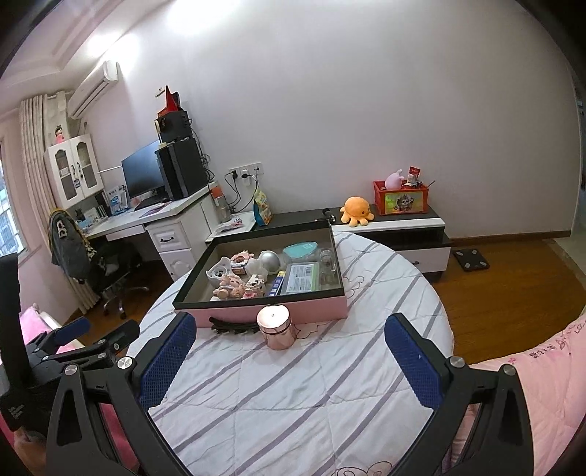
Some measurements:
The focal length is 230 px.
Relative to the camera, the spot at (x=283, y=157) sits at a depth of 141.1 cm.
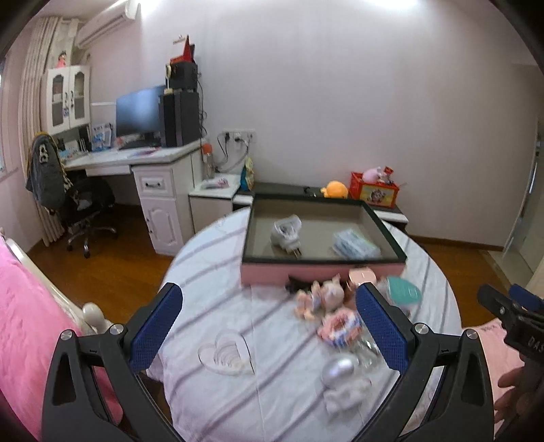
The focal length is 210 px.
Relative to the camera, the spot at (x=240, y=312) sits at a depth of 27.3 cm.
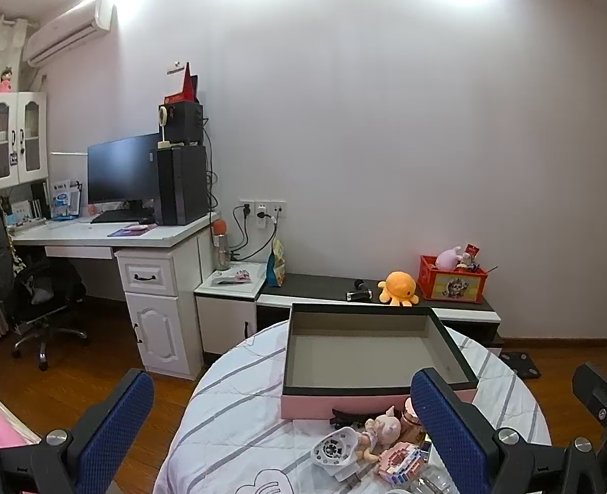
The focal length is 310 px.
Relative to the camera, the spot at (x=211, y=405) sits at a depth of 37.9 cm.
